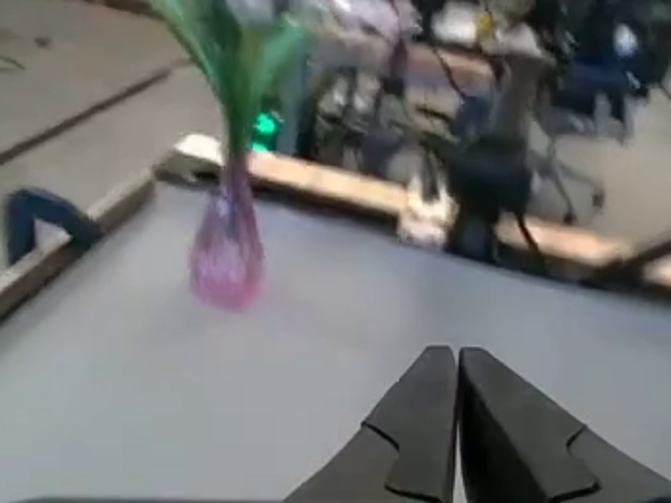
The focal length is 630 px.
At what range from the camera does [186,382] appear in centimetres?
50.3

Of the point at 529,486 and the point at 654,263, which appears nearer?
the point at 529,486

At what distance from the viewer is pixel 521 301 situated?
2.158 ft

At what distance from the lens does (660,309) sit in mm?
684

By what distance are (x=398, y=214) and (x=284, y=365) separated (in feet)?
1.029

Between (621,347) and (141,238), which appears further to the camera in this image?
(141,238)

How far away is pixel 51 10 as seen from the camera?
492.4 cm

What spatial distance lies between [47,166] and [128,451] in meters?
2.718

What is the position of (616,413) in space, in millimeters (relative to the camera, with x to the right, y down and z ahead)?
(252, 145, 531)

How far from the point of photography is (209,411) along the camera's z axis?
48.1 centimetres

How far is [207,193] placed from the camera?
2.468 feet

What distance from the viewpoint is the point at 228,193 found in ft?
1.861

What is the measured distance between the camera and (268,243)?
69.2 cm

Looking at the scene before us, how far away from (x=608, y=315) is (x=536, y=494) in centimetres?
66.2

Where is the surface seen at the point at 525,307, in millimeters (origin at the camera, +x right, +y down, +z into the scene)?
(205, 60, 652)

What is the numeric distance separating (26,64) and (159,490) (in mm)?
4079

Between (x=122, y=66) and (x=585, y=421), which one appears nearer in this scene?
(x=585, y=421)

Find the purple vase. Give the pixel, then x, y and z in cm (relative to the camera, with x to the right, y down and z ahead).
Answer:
(226, 249), at (-9.8, -0.1, 59.1)
